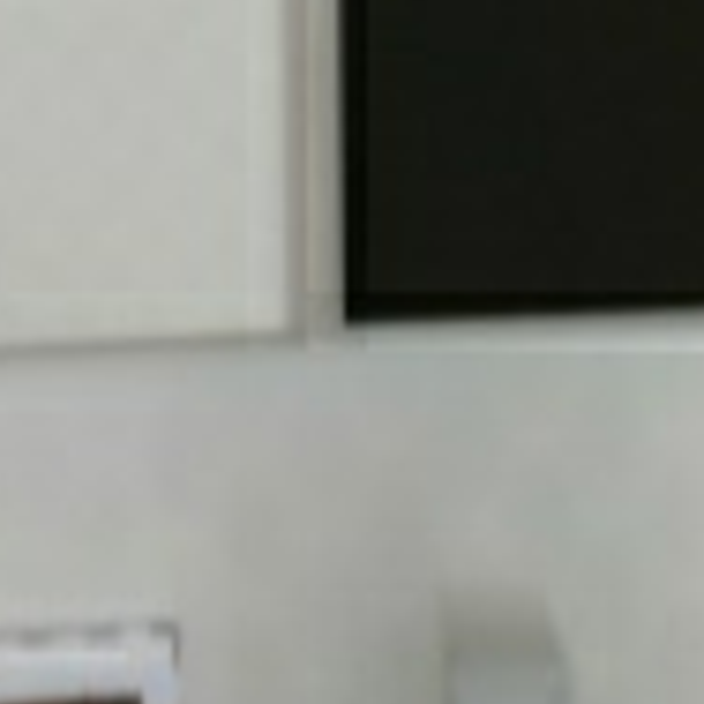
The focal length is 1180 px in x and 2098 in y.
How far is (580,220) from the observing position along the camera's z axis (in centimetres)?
18.2

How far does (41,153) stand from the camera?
17.1cm

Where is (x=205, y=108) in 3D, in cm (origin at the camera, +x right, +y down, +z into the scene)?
(-2.0, -1.9, 16.4)

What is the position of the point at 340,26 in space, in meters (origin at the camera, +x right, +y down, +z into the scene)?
(-0.002, -0.029, 0.187)

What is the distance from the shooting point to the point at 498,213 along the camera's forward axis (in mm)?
185

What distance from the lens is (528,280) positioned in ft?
0.607

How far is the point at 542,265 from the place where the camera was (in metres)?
0.184

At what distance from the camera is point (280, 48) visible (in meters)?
0.162

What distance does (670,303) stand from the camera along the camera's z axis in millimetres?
180

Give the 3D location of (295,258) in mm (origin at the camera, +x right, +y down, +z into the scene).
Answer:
(-8, -7, 167)

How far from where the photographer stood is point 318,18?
0.180 meters

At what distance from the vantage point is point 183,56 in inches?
6.48
